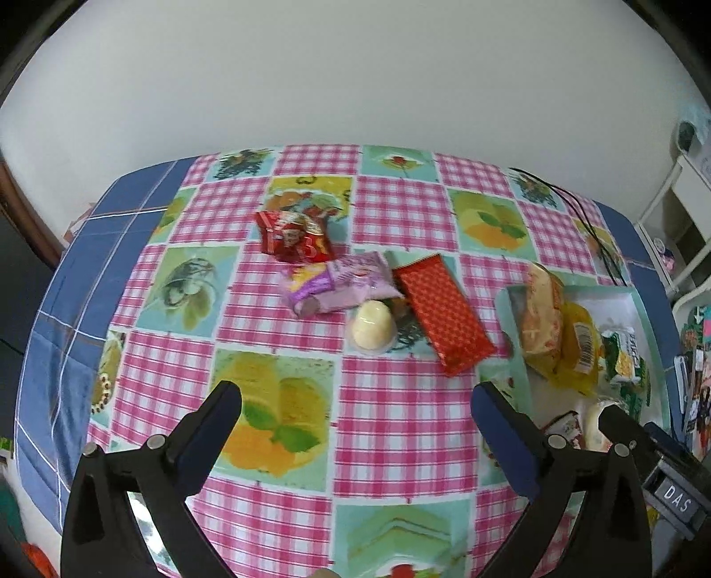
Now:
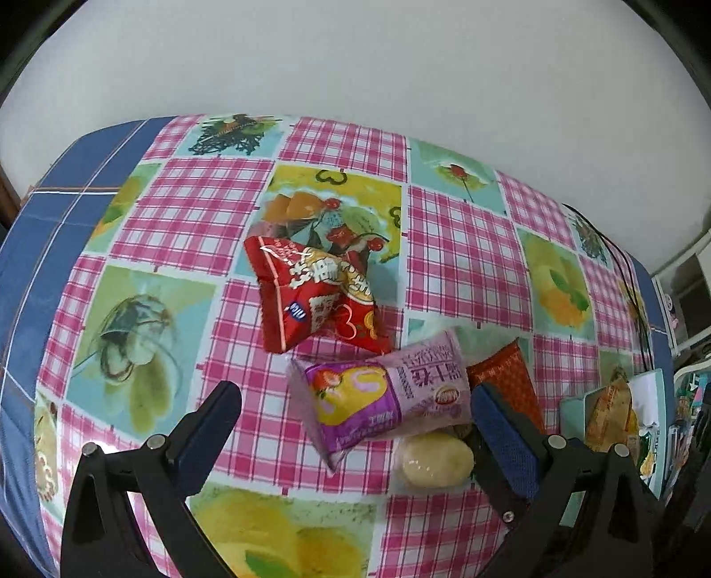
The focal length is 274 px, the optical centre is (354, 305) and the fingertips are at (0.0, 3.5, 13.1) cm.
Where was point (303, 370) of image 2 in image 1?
[285, 273]
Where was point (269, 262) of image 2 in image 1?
[264, 221]
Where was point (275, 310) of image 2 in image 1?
[268, 243]
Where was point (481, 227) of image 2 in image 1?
[412, 192]
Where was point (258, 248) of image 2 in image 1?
[259, 216]
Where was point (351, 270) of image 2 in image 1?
[307, 218]
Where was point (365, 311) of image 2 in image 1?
[317, 238]
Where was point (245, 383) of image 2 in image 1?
[256, 292]
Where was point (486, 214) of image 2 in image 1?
[418, 183]
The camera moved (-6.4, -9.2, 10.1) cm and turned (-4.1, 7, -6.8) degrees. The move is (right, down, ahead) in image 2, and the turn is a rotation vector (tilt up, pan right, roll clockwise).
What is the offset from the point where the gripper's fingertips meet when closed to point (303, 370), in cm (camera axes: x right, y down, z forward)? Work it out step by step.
Match in image 1: (285, 273)
Lens distortion: small
Without the rotation = (285, 273) rotated by (4.1, -7, 6.8) degrees = (253, 241)
Shift in y = 241 - 370 = -129 px
Pixels from centre = 241 - 305 = -64 px
Depth = (focal length * move down - pixels from centre * move ahead) / shift = (274 * (-9.2) - (-64) * 10.1) / (-129) = (-2520.8 - (-646.4)) / (-129) = -1874.4 / (-129) = 14.5 cm
Right of the camera = (x - centre x) * depth / focal length = (303 - 354) * 14.5 / 274 = -2.7 cm
Down from the camera = (y - centre y) * depth / focal length = (370 - 305) * 14.5 / 274 = 3.4 cm
From the fingertips = (right, down, depth) - fingertips = (-2.7, 3.4, 14.5) - (0.0, 3.5, 13.1) = (-2.7, -0.1, 1.4) cm
If I closed now, would that point be between the fingertips? maybe
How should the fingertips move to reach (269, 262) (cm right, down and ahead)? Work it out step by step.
Match in image 1: (264, 221)
Lens distortion: too large to triangulate
Depth ≈ 13.9 cm
Right of the camera ≈ -4.5 cm
Down from the camera ≈ -2.3 cm
From the fingertips = (right, down, depth) - fingertips = (-4.5, -2.3, 13.9) - (0.0, 3.5, 13.1) = (-4.5, -5.8, 0.8) cm
If I closed now, would that point be between the fingertips? no
